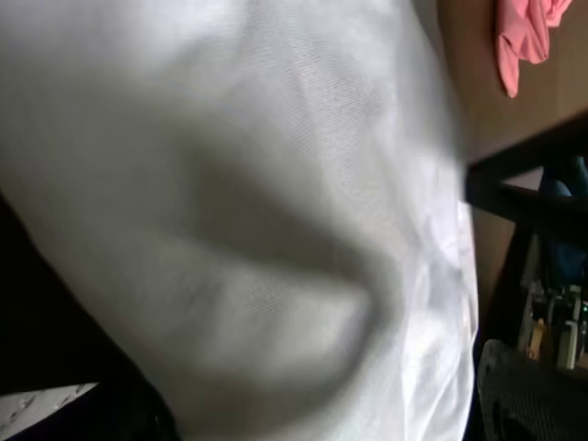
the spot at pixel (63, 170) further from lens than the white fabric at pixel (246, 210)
No
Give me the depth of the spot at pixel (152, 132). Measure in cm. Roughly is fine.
The spot at pixel (152, 132) sits about 9 cm away.
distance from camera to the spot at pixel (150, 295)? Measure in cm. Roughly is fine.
Around 9 cm.
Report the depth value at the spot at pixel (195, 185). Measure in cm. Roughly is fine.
Somewhere near 10 cm.
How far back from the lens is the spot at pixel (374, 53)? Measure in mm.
About 157 mm from the camera.
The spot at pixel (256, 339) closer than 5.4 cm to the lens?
No
